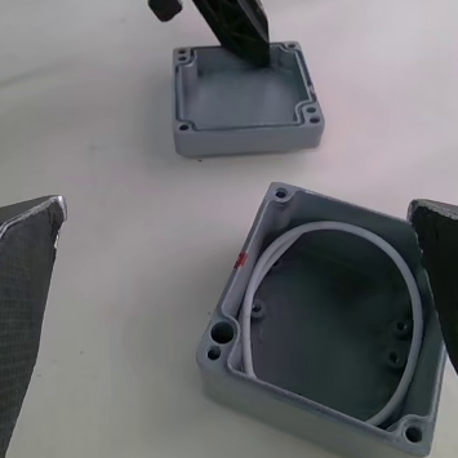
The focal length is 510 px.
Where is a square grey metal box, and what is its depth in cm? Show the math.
Pixel: (236, 109)
Edge pixels: (174, 103), (315, 96)
Apparent span = sqrt((315 - 174)^2 + (103 - 96)^2) = 141 px
Real span: about 7.0 cm
Depth = focal length * real span / apparent span = 510 * 7.0 / 141 = 25.3 cm
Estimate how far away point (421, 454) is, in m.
0.138
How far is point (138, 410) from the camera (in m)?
0.183
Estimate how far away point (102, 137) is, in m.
0.271
